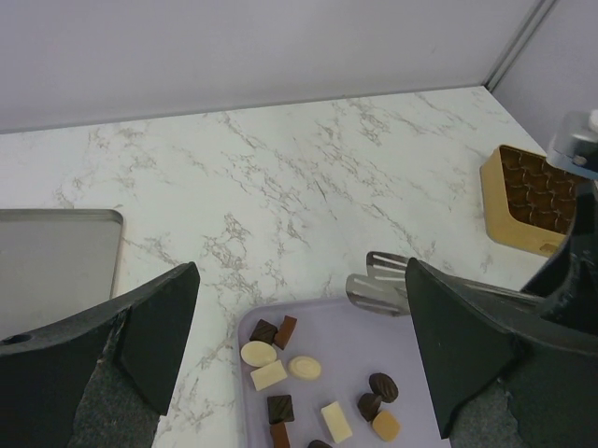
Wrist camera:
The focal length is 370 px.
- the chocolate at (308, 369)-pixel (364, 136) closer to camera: The chocolate at (308, 369)
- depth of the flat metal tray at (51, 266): 441 millimetres
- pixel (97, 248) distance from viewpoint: 465 millimetres
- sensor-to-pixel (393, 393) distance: 415 millimetres
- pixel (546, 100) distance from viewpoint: 790 millimetres
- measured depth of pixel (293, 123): 665 millimetres
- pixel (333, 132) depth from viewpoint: 670 millimetres
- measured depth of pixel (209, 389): 397 millimetres
